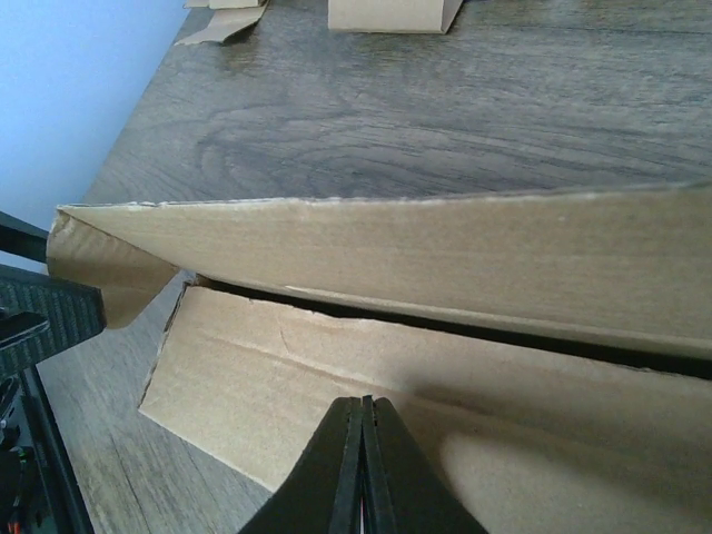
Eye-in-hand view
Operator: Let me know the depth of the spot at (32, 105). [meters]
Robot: approximately 0.519 meters
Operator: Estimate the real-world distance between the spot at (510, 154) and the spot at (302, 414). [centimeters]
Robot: approximately 16.0 centimeters
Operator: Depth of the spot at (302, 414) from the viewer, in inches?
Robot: approximately 4.5 inches
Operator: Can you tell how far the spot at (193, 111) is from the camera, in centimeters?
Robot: approximately 43.7 centimeters
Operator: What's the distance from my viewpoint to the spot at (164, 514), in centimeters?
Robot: approximately 26.5 centimeters
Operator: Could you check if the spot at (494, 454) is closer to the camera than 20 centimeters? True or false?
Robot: true
